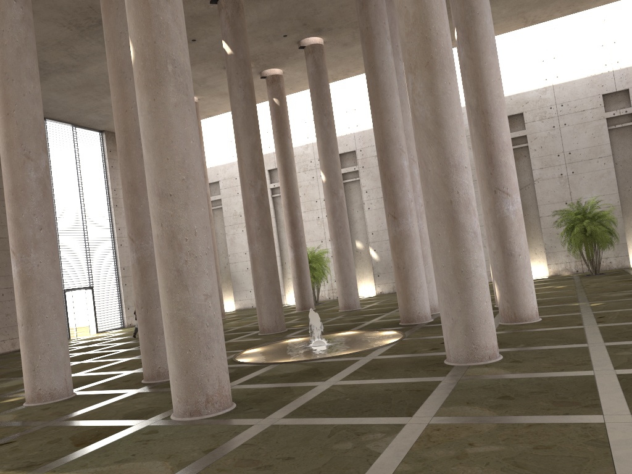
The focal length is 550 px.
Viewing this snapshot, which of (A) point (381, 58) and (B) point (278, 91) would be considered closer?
(A) point (381, 58)

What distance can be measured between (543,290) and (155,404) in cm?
1402

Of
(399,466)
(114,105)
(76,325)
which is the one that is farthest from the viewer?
(76,325)

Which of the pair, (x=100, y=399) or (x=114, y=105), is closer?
(x=100, y=399)

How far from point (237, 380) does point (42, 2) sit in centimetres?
1320

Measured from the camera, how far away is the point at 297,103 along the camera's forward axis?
2895 cm

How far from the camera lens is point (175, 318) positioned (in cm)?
725

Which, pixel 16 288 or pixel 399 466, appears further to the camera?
pixel 16 288

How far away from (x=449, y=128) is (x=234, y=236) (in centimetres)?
2325

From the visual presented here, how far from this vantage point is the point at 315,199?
93.6 ft

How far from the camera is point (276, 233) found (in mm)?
29627

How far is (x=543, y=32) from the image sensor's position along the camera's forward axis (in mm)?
24169

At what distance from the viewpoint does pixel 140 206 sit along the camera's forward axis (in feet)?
34.8

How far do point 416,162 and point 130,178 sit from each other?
8.49m

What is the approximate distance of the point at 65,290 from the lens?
2547 cm

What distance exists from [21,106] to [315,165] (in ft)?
63.2

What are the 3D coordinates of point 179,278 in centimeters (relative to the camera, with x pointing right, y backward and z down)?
(-181, -726, 54)

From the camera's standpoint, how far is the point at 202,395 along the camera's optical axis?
719cm

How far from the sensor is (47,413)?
886 centimetres

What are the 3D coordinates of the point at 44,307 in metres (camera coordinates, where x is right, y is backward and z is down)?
(-4.91, -9.89, 1.27)

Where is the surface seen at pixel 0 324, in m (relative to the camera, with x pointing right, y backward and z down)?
(-12.84, -22.27, 3.58)

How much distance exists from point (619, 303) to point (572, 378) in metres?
7.01

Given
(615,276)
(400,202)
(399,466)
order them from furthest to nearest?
1. (615,276)
2. (400,202)
3. (399,466)
